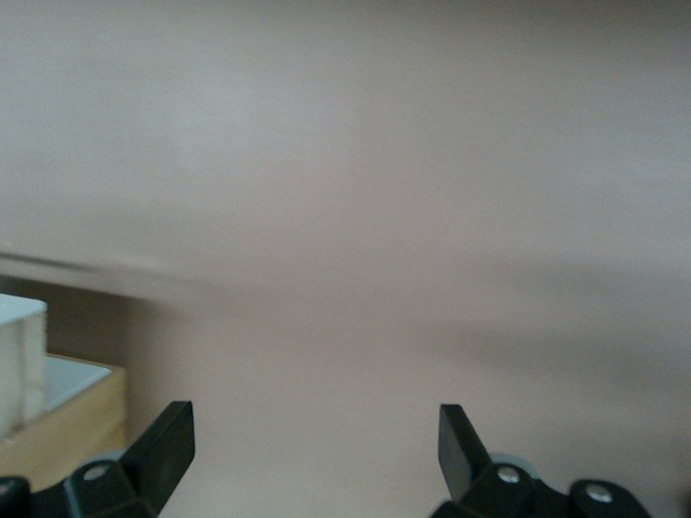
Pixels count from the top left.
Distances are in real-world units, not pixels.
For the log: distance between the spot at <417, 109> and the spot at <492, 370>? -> About 297 mm apart.
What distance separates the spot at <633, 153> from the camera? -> It's about 405 mm away.
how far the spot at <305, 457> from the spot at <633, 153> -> It's about 502 mm.
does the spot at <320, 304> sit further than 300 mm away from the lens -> Yep
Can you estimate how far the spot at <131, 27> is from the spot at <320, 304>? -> About 372 mm apart.
